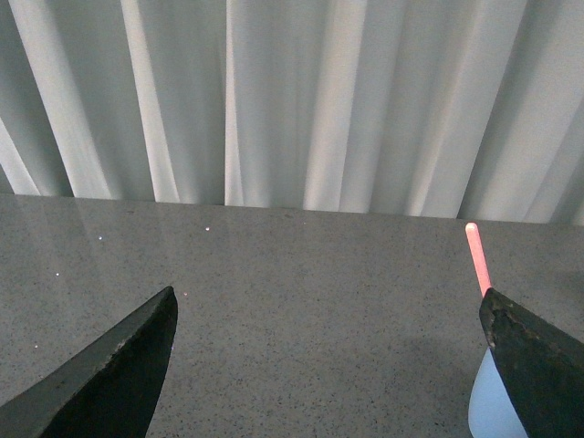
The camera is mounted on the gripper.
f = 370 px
Tell me the distance between the camera and point (x=534, y=266).
559 millimetres
What's the camera's distance to point (x=211, y=408)?
351 millimetres
What distance separates point (x=52, y=152) from the camera?
671 millimetres
